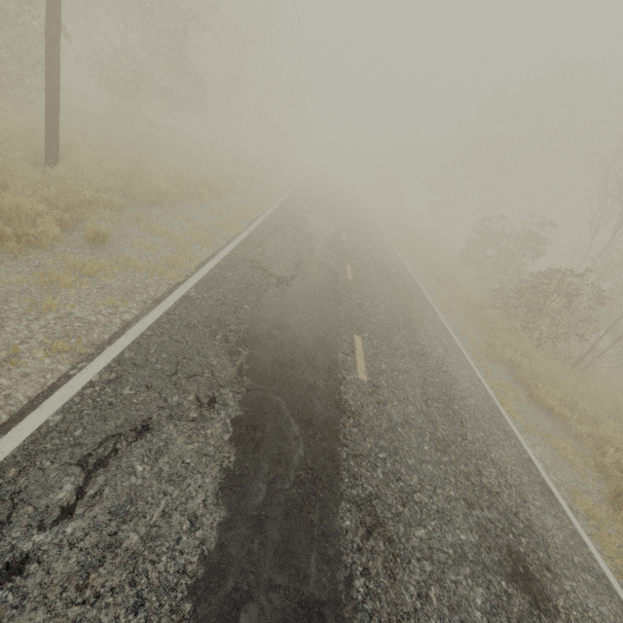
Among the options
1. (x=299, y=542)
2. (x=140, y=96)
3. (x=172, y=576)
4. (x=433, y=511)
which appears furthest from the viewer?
(x=140, y=96)

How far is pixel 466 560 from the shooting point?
3.44 meters

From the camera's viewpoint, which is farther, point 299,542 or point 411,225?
point 411,225

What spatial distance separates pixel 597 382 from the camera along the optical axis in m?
11.1

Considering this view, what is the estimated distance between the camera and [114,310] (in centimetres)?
489

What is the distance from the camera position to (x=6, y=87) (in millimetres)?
11062

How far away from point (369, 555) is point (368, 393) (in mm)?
2445

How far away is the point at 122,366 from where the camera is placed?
3.88 metres

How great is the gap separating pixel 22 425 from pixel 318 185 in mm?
30630

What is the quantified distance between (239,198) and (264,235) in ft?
14.4

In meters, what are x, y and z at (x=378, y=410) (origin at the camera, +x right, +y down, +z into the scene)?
(1.07, 1.58, 4.98)

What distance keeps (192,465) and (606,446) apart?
937 cm

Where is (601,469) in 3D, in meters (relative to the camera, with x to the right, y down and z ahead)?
(6.26, 3.42, 6.73)

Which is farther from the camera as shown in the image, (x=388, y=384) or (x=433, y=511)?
(x=388, y=384)

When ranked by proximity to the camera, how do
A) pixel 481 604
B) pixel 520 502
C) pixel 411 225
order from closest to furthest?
pixel 481 604
pixel 520 502
pixel 411 225

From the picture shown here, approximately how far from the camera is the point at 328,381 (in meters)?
5.11

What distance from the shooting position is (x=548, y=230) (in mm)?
32219

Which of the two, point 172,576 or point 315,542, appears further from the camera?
point 315,542

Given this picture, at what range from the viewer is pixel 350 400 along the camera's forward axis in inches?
193

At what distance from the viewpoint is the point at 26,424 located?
2932mm

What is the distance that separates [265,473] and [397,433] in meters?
2.26
